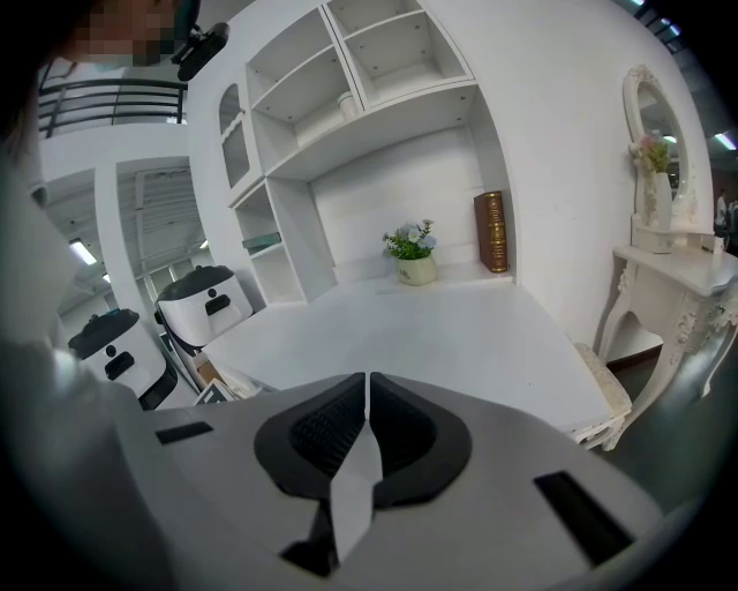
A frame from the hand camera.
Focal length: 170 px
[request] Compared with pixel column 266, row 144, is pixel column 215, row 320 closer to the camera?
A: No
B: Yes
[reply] A: No
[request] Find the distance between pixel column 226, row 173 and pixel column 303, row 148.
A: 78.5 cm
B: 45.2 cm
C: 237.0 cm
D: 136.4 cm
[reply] B: 45.2 cm
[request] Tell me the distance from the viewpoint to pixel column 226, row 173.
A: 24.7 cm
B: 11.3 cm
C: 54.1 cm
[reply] C: 54.1 cm
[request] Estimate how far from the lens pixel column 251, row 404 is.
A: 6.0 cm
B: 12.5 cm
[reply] A: 6.0 cm
